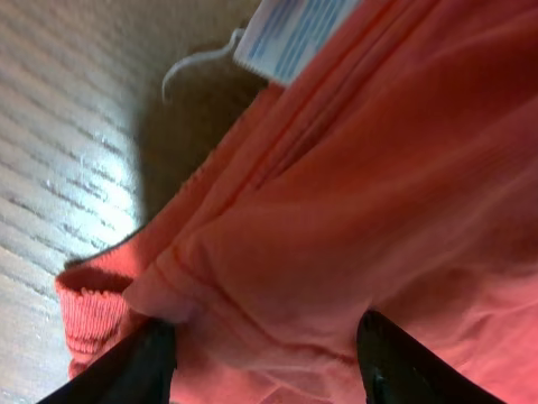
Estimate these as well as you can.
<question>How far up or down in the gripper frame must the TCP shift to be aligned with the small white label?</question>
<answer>7.2cm up.</answer>
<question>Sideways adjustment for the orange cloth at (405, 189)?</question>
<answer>3.0cm right.</answer>
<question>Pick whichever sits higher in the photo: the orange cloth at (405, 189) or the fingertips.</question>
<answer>The orange cloth at (405, 189).</answer>
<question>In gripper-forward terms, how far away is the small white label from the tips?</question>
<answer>Approximately 1.7cm.</answer>
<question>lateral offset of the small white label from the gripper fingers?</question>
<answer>0.6cm right.</answer>
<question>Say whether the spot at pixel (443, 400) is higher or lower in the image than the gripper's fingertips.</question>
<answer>Lower.</answer>
